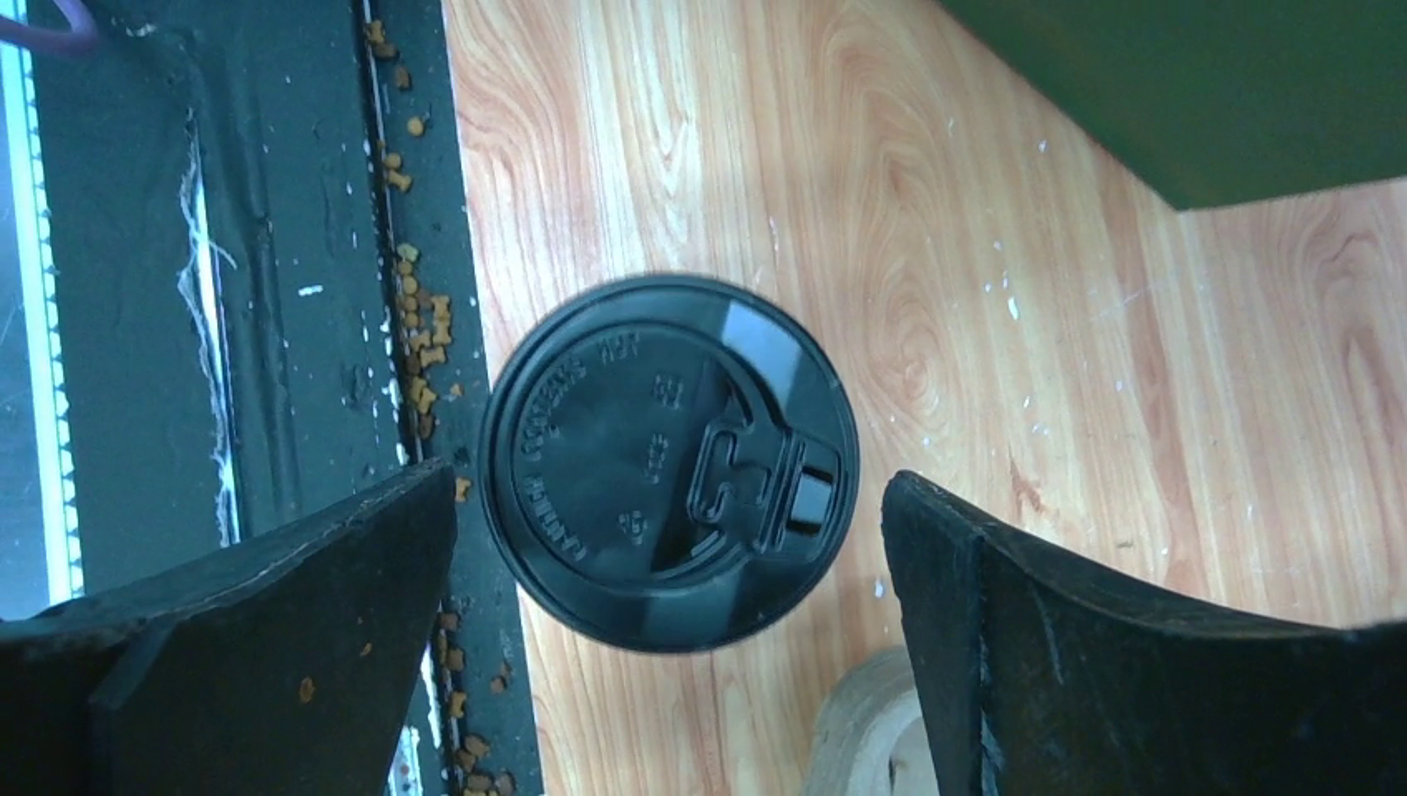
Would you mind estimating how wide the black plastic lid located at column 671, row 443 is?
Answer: 8.4 cm
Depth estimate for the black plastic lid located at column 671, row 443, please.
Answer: 15.9 cm
